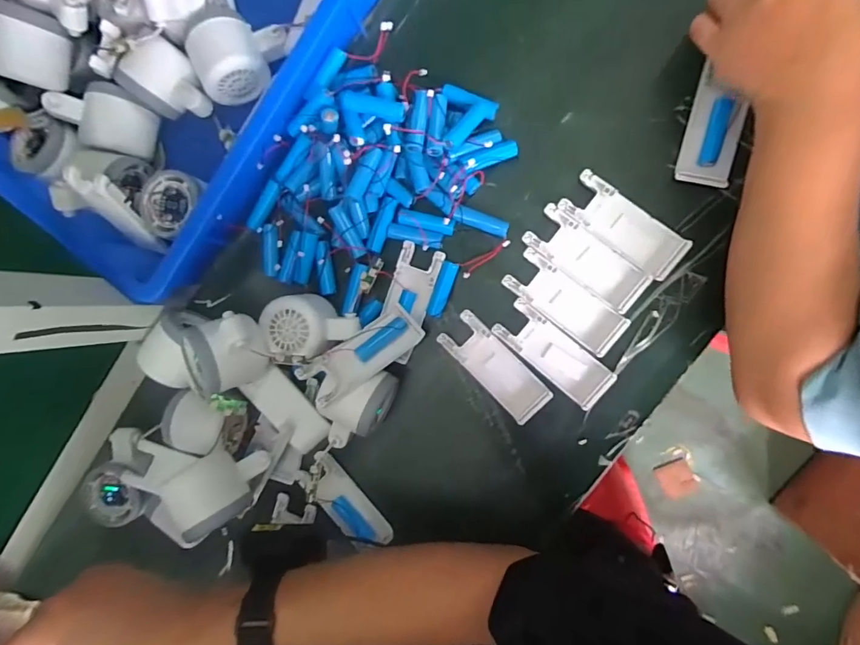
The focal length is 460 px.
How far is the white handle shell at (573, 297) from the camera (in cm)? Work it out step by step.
Endpoints: (524, 252), (625, 330)
Actual size: about 10.7 cm
Apparent size = sqrt((625 - 524)^2 + (330 - 252)^2) = 128 px
Distance = focal length * actual size / apparent size = 460 * 10.7 / 128 = 38.5 cm
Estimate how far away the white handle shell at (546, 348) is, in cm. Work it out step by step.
Endpoints: (514, 303), (610, 385)
Actual size: about 10.8 cm
Apparent size = sqrt((610 - 514)^2 + (385 - 303)^2) = 126 px
Distance = focal length * actual size / apparent size = 460 * 10.8 / 126 = 39.4 cm
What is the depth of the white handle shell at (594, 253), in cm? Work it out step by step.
Endpoints: (544, 211), (647, 287)
Actual size: about 10.7 cm
Apparent size = sqrt((647 - 544)^2 + (287 - 211)^2) = 128 px
Distance = focal length * actual size / apparent size = 460 * 10.7 / 128 = 38.5 cm
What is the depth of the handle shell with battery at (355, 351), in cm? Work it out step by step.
Endpoints: (316, 402), (423, 329)
Actual size: about 10.8 cm
Apparent size = sqrt((423 - 316)^2 + (402 - 329)^2) = 130 px
Distance = focal length * actual size / apparent size = 460 * 10.8 / 130 = 38.2 cm
